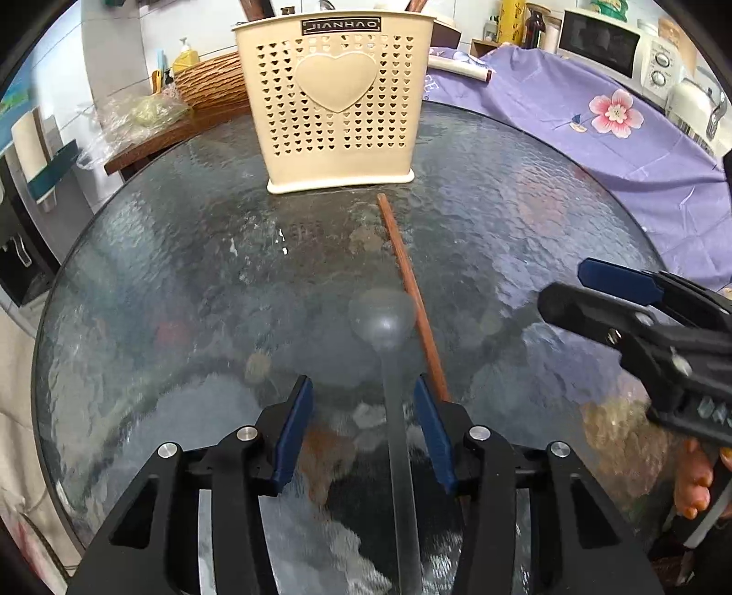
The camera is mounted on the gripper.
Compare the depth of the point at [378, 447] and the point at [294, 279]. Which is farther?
The point at [294, 279] is the more distant one.

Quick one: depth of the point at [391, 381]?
13.2 cm or so.

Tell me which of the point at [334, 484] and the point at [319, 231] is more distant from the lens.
The point at [319, 231] is further away.

